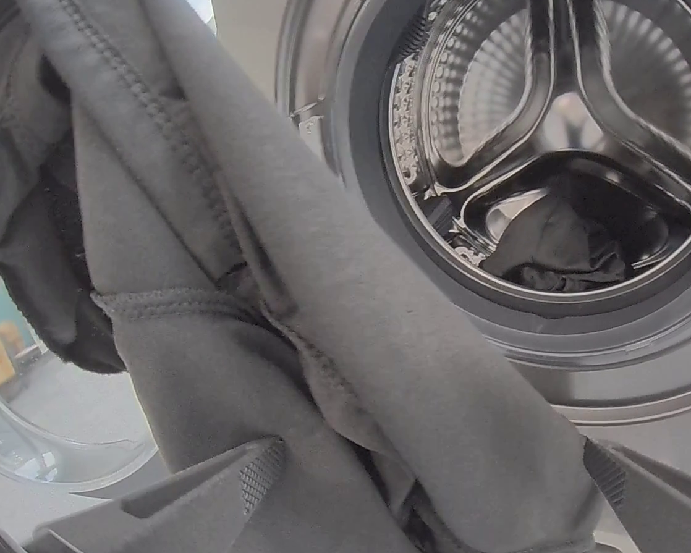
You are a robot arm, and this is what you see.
Input: From the camera, how far is the spot at (677, 35)? Answer in centimetres.
Output: 19.3 cm
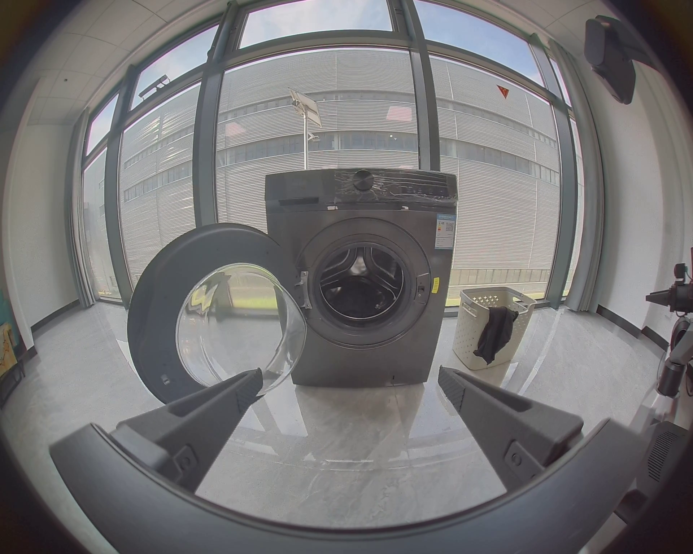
Input: From the camera, how far is the spot at (379, 409)? Answer in centimetres.
Output: 63.9 cm
